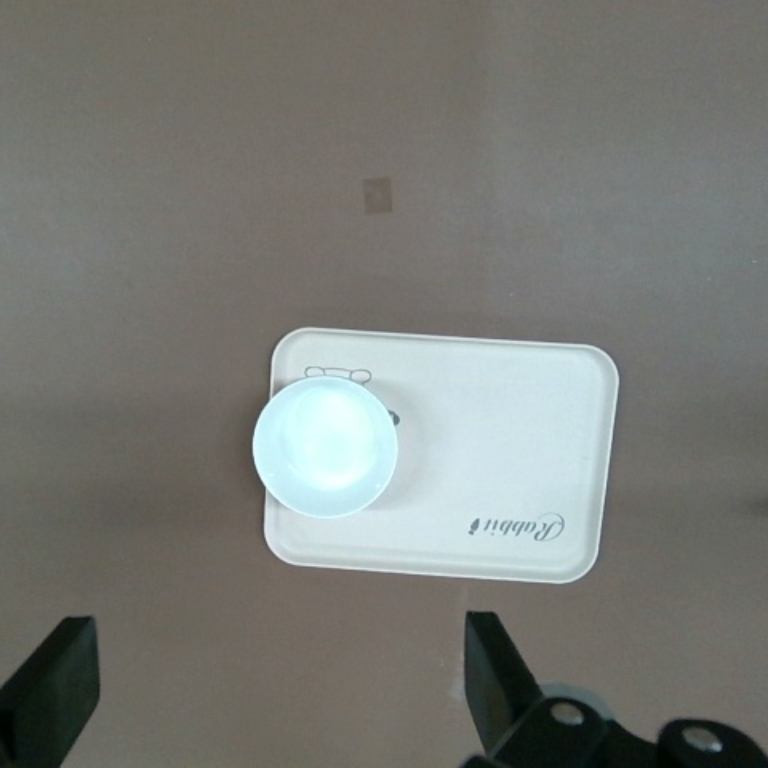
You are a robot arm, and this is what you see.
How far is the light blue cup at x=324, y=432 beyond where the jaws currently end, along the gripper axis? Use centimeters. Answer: 38.2 centimeters
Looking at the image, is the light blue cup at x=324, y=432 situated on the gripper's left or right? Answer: right
